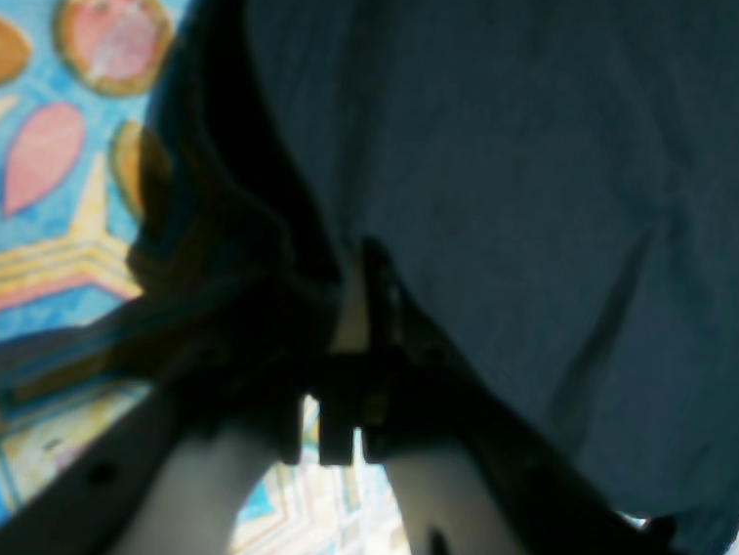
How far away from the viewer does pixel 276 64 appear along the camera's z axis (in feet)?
0.336

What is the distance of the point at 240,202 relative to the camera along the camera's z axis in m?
0.100

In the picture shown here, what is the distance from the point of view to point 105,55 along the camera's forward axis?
8.3 cm

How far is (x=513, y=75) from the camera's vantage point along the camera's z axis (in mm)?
155

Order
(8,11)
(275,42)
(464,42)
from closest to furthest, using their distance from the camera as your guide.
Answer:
1. (8,11)
2. (275,42)
3. (464,42)

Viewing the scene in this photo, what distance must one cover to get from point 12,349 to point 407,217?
94 mm

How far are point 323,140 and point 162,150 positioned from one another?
38mm

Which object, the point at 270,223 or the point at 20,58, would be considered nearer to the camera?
the point at 20,58

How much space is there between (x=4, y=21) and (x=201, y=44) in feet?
0.095

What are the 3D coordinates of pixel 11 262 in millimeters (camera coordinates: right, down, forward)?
(-56, -2, 78)

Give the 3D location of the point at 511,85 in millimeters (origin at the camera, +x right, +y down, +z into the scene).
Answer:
(39, -54, 156)

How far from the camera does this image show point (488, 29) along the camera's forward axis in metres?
0.145

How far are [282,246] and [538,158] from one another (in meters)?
0.099

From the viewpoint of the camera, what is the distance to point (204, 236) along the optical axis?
0.097m

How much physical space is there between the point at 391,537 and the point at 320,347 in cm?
8.9

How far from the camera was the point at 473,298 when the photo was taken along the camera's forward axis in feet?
0.545

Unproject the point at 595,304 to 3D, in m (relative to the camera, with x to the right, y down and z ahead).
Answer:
(0.087, 0.011, 0.212)

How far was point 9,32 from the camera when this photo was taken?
0.239 feet

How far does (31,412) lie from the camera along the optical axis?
8.4 centimetres

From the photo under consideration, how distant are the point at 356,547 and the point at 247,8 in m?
0.134

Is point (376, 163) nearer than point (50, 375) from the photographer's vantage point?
No

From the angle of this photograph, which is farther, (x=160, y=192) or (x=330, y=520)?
(x=330, y=520)

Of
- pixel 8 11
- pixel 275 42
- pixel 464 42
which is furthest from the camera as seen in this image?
pixel 464 42
